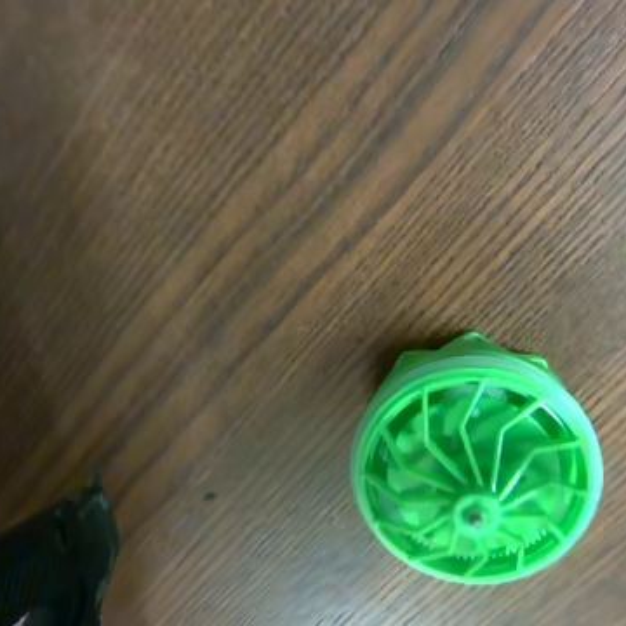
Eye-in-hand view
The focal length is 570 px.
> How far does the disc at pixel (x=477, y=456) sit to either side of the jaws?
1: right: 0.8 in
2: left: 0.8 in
1
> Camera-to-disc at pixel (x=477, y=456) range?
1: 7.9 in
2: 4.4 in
2
